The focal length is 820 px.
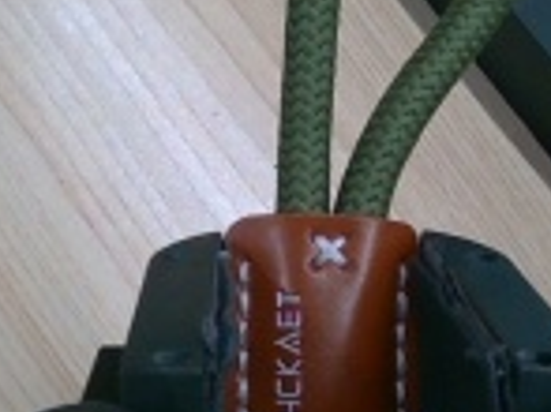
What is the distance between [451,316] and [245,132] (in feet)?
0.529

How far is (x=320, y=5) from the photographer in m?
0.097

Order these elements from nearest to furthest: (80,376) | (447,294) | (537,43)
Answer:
1. (447,294)
2. (80,376)
3. (537,43)

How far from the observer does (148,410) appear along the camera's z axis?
73 mm

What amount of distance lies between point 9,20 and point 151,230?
0.254ft

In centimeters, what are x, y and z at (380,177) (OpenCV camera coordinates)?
(1.2, -0.3, 9.7)

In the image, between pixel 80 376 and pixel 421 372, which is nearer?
pixel 421 372

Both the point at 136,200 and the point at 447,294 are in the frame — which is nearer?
the point at 447,294

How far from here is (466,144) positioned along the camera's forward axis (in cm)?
24.8

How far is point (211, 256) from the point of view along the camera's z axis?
9.4cm

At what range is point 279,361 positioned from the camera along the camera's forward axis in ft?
0.296

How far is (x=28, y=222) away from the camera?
0.221m

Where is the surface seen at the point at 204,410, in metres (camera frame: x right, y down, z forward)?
(-0.007, 0.019, 0.073)

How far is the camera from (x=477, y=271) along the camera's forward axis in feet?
0.298

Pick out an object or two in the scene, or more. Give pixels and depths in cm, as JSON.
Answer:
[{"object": "keychain", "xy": [324, 368], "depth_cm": 9.0}]

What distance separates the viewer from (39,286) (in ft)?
0.708

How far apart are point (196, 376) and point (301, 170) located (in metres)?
0.032

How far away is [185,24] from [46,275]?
0.285 ft
